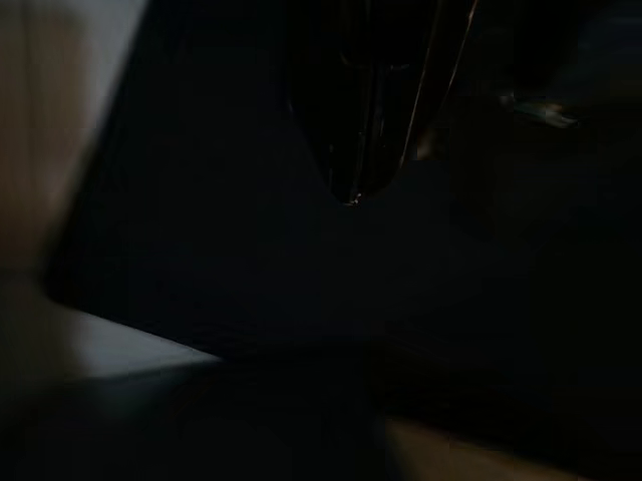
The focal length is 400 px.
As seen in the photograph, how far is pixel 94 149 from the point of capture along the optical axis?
0.553 metres

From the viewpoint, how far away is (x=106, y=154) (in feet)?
1.828

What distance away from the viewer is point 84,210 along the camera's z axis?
1.849 feet

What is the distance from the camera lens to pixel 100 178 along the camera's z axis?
0.561 meters

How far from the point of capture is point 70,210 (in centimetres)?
56.0
